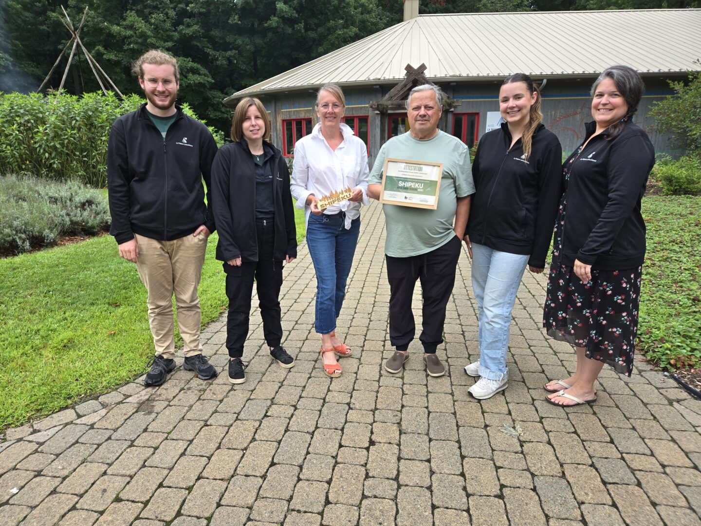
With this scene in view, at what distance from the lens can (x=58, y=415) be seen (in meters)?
3.24

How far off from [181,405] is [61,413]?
34.1 inches

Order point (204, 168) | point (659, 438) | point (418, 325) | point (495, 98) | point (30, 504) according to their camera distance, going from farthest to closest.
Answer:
point (495, 98)
point (418, 325)
point (204, 168)
point (659, 438)
point (30, 504)

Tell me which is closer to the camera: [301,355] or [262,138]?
[262,138]

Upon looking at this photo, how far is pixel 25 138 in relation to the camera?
9961 mm

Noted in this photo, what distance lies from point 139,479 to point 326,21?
3309 centimetres

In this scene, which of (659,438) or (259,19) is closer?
(659,438)

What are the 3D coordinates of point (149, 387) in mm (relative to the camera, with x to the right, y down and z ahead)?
(-1650, 1026, 3611)

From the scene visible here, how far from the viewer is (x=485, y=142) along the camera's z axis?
10.9 ft

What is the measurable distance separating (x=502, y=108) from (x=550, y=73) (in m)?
14.9

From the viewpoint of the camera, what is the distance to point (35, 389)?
3.47m

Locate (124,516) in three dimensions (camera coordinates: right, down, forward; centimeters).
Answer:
(-120, 135, 234)

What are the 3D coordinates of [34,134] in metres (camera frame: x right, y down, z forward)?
(-7.19, -2.92, 10.01)

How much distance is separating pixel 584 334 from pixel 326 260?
202 cm

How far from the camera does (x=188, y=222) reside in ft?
11.3

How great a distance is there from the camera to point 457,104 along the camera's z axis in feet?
45.1

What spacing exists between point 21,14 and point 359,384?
126 ft

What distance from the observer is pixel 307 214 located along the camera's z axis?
370 centimetres

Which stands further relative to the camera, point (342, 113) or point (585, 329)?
point (342, 113)

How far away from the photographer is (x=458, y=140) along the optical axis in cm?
329

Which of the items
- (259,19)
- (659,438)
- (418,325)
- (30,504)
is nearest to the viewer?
(30,504)

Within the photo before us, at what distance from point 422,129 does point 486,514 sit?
2534 mm

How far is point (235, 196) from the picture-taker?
3406 mm
